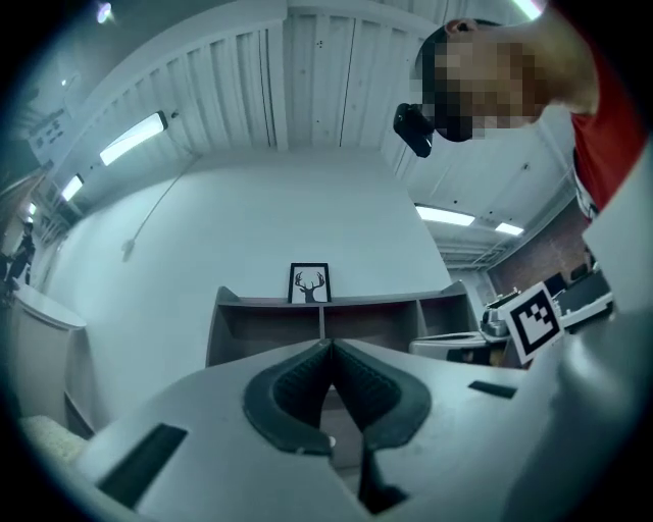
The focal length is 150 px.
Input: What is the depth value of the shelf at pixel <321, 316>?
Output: around 397 mm
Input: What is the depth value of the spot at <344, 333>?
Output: around 500 mm
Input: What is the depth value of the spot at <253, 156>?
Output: around 1158 mm
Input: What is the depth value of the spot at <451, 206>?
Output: around 1998 mm
